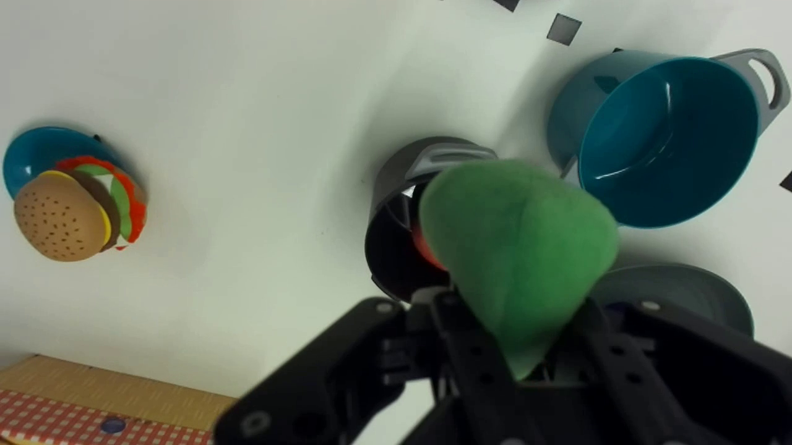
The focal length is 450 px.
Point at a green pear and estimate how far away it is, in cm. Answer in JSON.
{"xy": [519, 241], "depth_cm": 12.0}
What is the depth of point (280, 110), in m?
0.35
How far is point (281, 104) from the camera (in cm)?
35.2
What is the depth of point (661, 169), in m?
0.36
